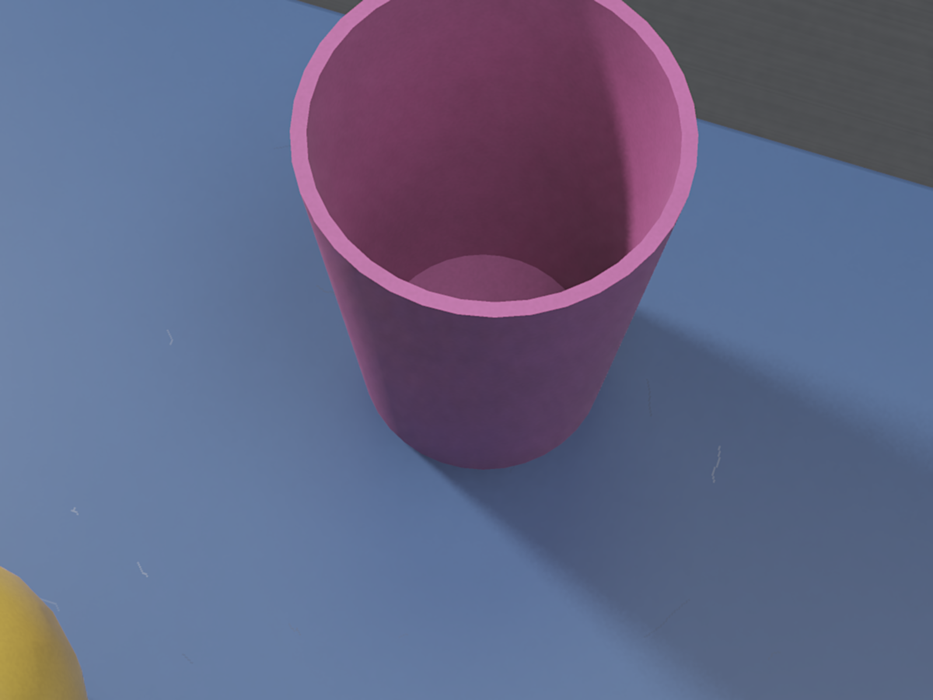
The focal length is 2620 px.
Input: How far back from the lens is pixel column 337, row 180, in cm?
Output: 52.1
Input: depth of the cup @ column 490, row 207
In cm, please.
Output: 57.1
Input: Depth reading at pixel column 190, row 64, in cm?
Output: 61.1
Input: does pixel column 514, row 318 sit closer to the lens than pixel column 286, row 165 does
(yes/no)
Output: yes
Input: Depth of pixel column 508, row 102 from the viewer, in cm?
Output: 53.8
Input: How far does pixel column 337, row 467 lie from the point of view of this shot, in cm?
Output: 57.0
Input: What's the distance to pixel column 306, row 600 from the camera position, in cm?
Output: 55.7
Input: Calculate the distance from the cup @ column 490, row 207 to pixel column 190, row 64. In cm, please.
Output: 8.8
